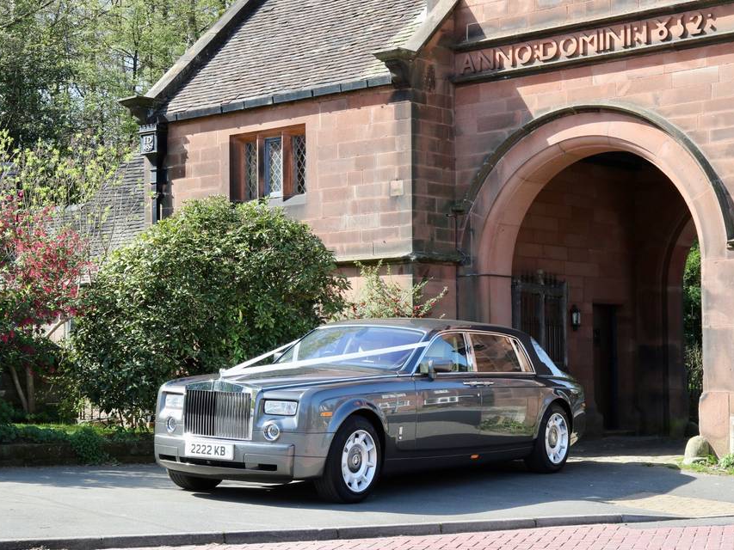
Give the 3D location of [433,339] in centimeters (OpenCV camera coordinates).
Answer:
(65, 63, 1222)

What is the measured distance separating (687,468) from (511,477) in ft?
10.2

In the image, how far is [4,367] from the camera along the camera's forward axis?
16.7 m

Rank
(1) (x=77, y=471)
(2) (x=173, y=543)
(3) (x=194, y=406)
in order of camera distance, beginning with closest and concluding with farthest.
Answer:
(2) (x=173, y=543)
(3) (x=194, y=406)
(1) (x=77, y=471)

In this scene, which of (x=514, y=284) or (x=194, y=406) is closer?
(x=194, y=406)

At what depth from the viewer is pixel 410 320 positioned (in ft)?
41.6

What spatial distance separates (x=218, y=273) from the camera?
15909mm

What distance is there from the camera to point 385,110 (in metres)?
18.5

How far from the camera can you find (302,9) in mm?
22788

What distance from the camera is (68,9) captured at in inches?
1428

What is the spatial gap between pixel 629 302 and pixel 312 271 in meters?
8.59

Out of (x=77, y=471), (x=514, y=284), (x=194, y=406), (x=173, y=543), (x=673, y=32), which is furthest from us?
(x=514, y=284)

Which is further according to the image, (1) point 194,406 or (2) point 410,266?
(2) point 410,266

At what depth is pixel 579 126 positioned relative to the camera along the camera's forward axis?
17.4 metres

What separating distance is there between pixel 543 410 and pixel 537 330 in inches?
263

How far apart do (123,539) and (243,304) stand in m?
7.36

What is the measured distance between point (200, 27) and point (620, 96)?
24.4 metres

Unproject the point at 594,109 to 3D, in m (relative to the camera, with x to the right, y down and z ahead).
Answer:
(3.16, -2.31, 17.25)

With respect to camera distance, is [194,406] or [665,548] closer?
[665,548]

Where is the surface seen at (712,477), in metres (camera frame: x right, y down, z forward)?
(4.04, 2.37, 14.48)

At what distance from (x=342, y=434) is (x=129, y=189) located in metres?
16.5

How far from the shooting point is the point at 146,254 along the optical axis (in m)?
15.9

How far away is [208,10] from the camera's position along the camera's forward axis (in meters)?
39.2
